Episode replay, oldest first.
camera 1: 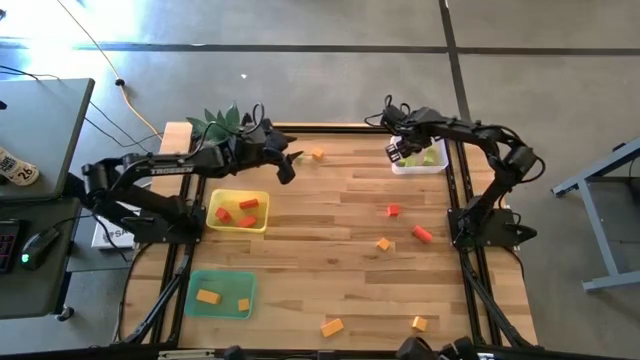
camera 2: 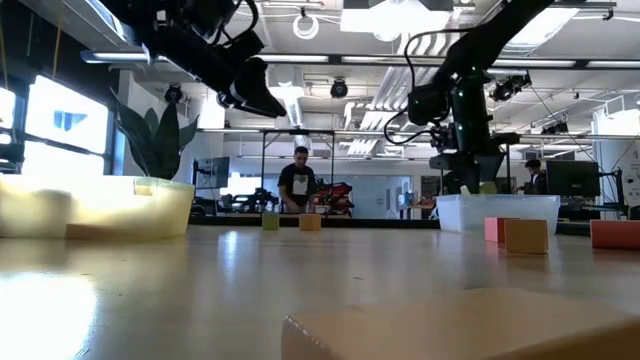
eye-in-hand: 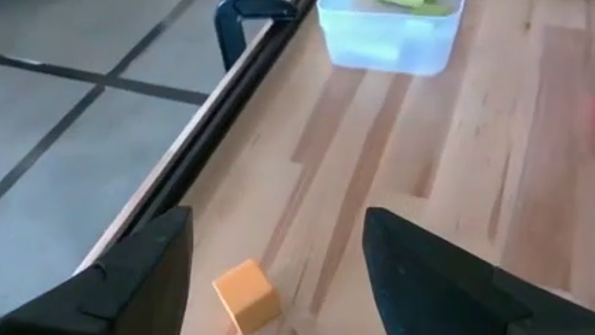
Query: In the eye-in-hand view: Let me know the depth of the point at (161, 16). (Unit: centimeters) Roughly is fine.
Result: 237 cm.
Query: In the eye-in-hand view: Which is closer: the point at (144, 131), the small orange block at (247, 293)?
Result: The small orange block at (247, 293).
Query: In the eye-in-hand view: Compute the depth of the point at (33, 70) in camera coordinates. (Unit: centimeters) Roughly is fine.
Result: 218 cm.
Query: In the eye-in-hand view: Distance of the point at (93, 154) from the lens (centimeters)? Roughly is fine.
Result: 170 cm.
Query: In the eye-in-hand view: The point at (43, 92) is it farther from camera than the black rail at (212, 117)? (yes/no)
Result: Yes.
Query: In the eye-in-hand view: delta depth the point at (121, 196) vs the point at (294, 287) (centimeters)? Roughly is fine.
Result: 122 cm.
